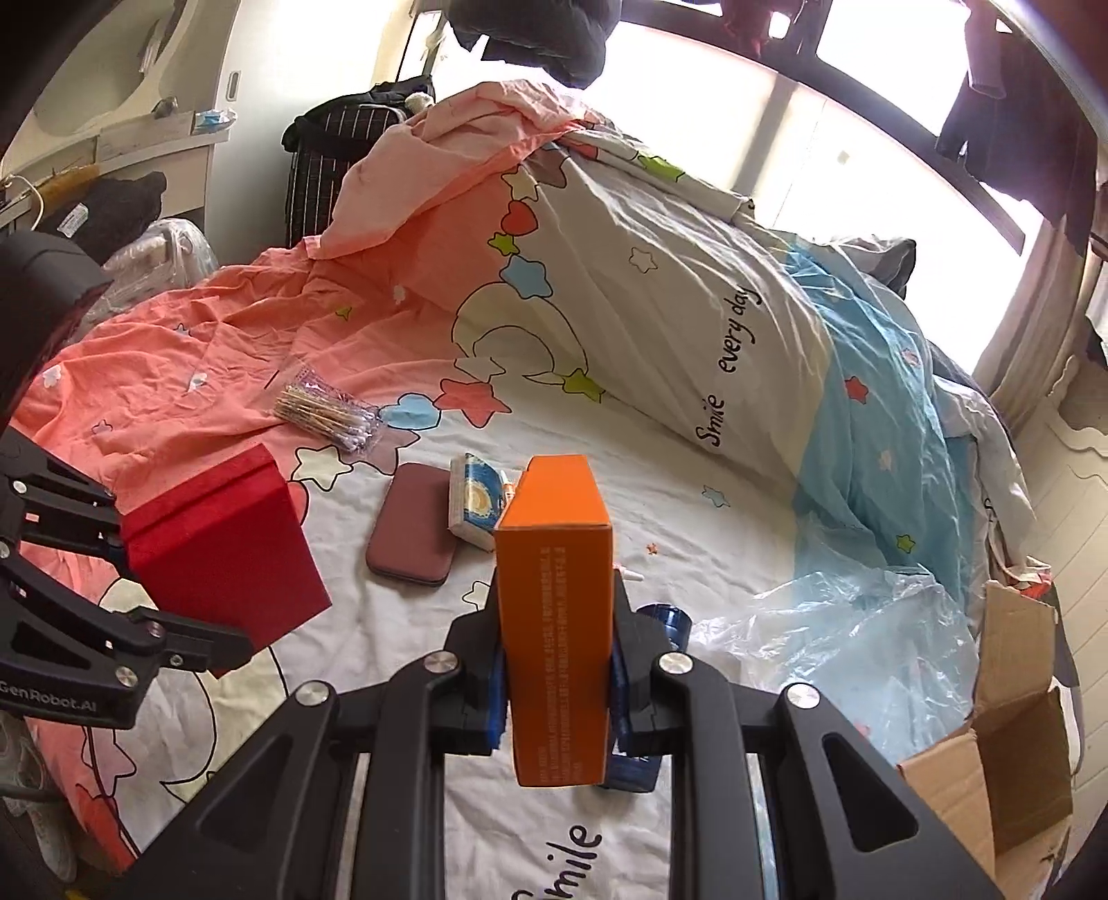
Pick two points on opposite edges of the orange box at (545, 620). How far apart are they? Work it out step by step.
True size: about 2.2 cm
Endpoints: (500, 623), (612, 618)
Size in pixels = sqrt((612 - 500)^2 + (623 - 618)^2) = 112 px
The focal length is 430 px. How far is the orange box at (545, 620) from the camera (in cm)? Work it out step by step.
Depth = focal length * true size / size in pixels = 430 * 2.2 / 112 = 8.4 cm
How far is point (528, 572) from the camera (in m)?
0.079
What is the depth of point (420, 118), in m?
0.420
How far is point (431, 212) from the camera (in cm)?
44.8
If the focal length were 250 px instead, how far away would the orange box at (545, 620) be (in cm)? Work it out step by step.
Depth = focal length * true size / size in pixels = 250 * 2.2 / 112 = 4.9 cm
